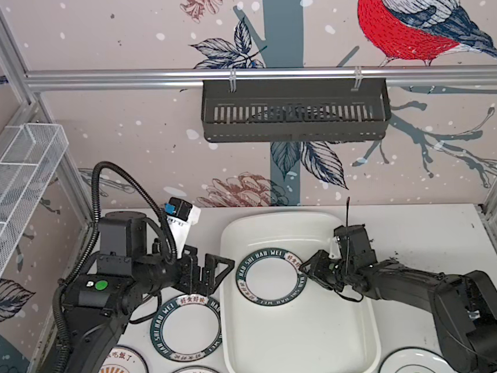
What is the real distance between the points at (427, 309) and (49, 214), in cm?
95.4
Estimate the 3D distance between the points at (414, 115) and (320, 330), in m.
0.580
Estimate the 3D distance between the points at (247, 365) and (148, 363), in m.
0.218
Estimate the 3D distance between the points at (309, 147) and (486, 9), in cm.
48.0
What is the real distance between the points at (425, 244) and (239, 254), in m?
0.523
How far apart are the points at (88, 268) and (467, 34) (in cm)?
89.4
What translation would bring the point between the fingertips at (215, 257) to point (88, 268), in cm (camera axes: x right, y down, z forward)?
-15.4, 1.1, -18.1
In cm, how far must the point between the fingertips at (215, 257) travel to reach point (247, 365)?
29.1
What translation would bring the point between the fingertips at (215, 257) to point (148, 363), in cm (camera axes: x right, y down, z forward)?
-16.7, 23.9, 16.5
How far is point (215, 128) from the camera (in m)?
0.931
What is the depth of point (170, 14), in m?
0.874
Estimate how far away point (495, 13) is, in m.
0.869
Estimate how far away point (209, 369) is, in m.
0.916
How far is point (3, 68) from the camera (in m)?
0.906
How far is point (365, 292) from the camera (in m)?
0.819
